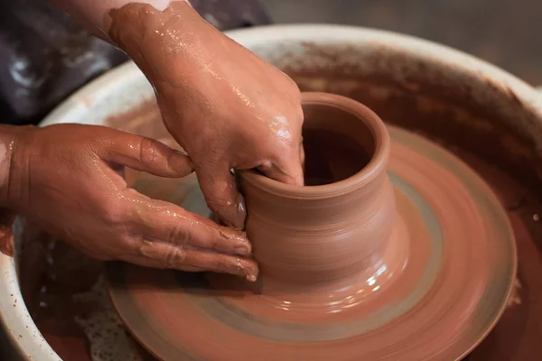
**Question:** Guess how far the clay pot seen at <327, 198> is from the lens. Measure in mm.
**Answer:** 576 mm.

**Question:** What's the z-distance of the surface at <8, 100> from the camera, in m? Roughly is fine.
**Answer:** 0.77 m.

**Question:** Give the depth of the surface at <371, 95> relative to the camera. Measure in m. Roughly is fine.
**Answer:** 0.84 m.

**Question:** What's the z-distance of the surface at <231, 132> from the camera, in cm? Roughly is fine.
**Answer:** 58 cm.

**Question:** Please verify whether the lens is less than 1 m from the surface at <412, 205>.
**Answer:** Yes.

